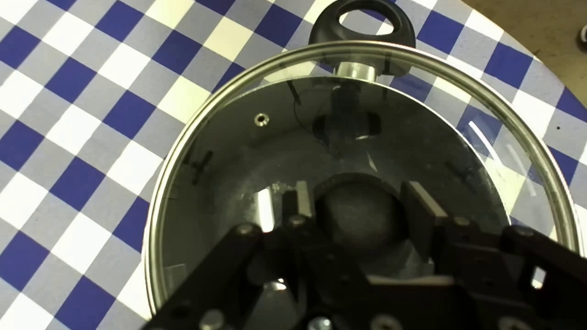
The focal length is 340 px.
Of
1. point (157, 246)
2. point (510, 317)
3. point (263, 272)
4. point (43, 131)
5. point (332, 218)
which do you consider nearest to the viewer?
point (510, 317)

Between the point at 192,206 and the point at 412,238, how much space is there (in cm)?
13.2

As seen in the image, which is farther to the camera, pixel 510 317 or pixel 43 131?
pixel 43 131

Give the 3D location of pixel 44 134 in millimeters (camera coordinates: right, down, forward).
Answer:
(-260, -32, 352)

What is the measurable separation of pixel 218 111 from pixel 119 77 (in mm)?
211

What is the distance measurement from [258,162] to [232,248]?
112 mm

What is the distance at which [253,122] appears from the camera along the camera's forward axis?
22.1 centimetres

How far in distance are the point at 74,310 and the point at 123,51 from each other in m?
0.270

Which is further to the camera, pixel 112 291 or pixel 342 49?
pixel 112 291

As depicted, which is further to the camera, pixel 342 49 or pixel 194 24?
pixel 194 24

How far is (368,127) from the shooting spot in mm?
213

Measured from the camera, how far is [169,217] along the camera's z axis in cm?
21.0

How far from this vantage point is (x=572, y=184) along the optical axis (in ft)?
1.111

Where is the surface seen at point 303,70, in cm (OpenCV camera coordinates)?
(0.7, -6.4, 22.7)

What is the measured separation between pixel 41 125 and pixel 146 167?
12.4 cm

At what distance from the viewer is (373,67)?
22.1 centimetres

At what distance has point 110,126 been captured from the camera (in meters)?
0.353

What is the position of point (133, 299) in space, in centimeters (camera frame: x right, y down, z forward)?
(-14.8, 12.5, 31.3)

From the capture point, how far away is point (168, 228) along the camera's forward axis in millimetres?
208

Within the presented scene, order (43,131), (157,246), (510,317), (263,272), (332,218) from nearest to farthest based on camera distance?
(510,317)
(263,272)
(332,218)
(157,246)
(43,131)

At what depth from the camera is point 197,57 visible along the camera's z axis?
37.2 centimetres

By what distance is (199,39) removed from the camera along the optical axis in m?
0.378

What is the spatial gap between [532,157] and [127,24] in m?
0.408
